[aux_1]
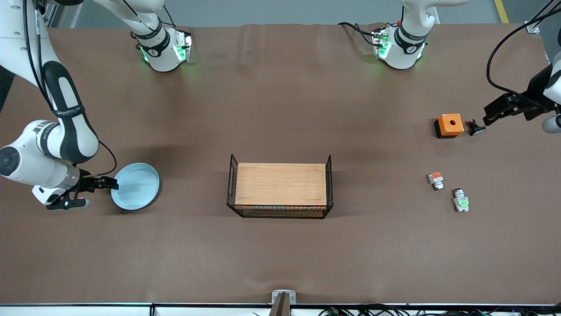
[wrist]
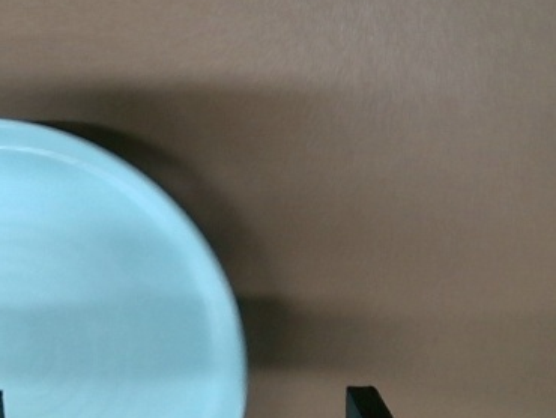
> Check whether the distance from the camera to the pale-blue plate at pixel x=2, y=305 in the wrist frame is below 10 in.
Yes
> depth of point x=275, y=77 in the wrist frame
8.0 in or so.
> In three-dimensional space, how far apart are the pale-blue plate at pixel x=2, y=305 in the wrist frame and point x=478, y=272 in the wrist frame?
7.1 in
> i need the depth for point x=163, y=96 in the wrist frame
About 8.0 in.
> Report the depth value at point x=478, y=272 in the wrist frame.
Close to 8.7 in.
